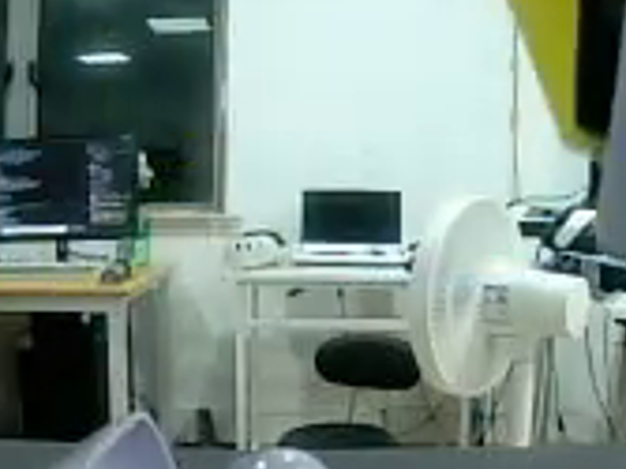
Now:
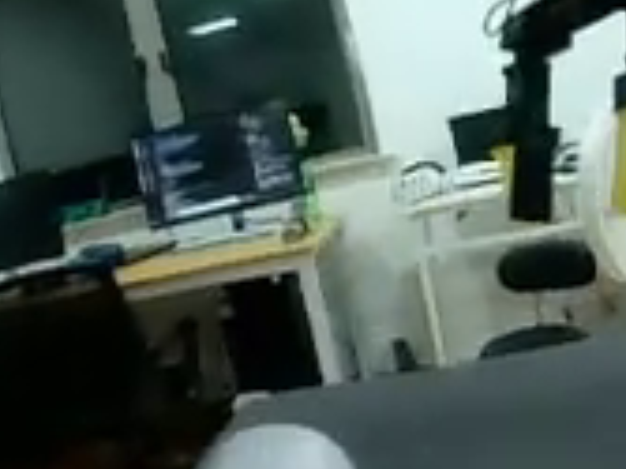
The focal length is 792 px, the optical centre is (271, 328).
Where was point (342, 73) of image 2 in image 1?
[208, 124]
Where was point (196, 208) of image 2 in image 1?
[23, 228]
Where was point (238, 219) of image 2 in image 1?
[62, 249]
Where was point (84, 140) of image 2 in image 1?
out of view
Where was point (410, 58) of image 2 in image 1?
[280, 124]
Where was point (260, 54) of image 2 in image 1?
[137, 91]
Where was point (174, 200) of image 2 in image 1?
[2, 215]
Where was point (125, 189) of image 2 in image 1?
out of view
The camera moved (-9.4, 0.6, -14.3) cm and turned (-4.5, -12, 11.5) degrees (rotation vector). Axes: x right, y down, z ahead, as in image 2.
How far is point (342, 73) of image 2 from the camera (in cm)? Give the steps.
Match in image 1: (208, 124)
Lens distortion: too large to triangulate
Estimated depth ≈ 304.6 cm
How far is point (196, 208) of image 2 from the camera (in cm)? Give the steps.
Match in image 1: (23, 228)
Lens distortion: too large to triangulate
Estimated depth ≈ 279.2 cm
